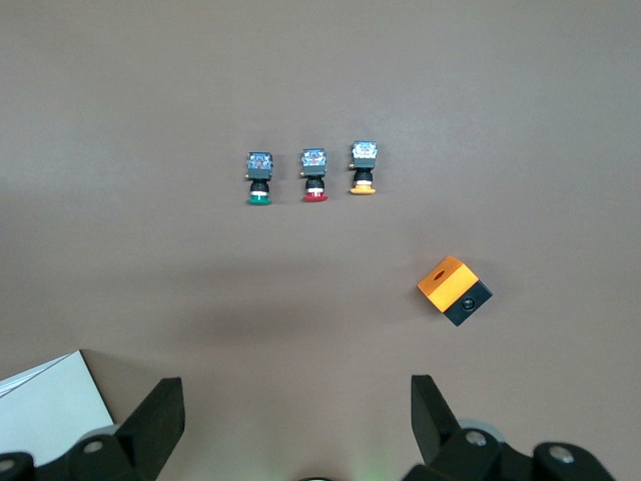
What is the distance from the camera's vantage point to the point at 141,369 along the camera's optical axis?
0.678m

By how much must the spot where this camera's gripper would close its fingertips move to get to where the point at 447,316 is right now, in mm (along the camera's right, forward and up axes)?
(194, 406, -49)

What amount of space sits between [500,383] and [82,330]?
730 mm

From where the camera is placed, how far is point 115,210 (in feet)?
2.103

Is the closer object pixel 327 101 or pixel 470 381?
pixel 327 101

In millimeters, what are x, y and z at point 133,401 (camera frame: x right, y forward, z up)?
(-338, 688, -285)

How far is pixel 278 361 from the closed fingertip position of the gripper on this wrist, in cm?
53.0

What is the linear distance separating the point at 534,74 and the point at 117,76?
0.652 m

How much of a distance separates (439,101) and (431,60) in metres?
0.063

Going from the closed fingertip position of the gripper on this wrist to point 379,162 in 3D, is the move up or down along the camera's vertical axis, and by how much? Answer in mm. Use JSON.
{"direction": "up", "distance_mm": 186}

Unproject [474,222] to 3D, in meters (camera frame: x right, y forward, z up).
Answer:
(0.244, 0.624, 0.031)

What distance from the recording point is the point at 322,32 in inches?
23.30

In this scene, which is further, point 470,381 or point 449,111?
point 470,381

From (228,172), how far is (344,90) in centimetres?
22.4

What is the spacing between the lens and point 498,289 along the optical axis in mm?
638

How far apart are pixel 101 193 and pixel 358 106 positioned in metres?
0.443

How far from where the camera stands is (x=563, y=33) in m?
0.581

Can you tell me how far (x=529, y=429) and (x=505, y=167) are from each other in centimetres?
45.6

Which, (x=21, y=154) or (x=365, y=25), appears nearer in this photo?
(x=365, y=25)

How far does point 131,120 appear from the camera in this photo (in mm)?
620

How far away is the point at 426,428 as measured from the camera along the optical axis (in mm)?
132

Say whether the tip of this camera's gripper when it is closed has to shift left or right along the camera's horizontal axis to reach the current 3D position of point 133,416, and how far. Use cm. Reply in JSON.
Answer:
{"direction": "left", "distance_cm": 4.7}

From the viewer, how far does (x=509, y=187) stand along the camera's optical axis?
615mm

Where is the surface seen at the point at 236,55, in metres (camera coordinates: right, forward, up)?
(-0.134, 0.601, 0.291)

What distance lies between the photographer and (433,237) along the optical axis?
2.065 feet
